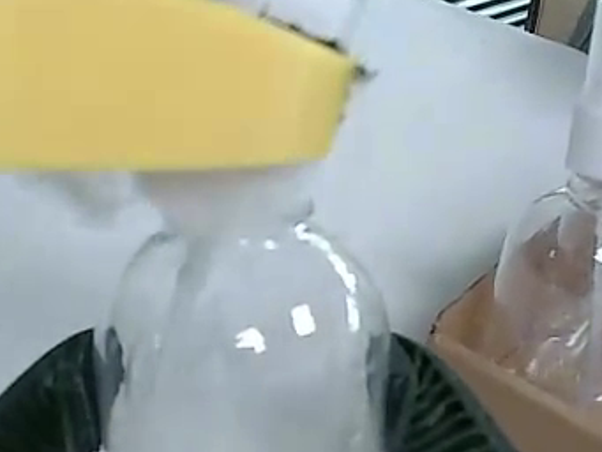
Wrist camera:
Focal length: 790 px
* **larger camera distance the point at column 544, row 135 or the point at column 431, row 405:** point at column 544, row 135
* **the point at column 544, row 135–the point at column 240, row 219 distance (metres):** 0.379
* **the point at column 158, row 399 observed depth (metres):** 0.116
* **the point at column 82, row 419 z distance from camera (metres):** 0.114
* **camera-to-point at column 438, row 444 distance (metres):** 0.104
* **Euclidean the point at column 438, row 444–the point at column 431, row 405 (metres):** 0.009
* **the point at column 297, row 442 depth (from camera) (metres):** 0.121
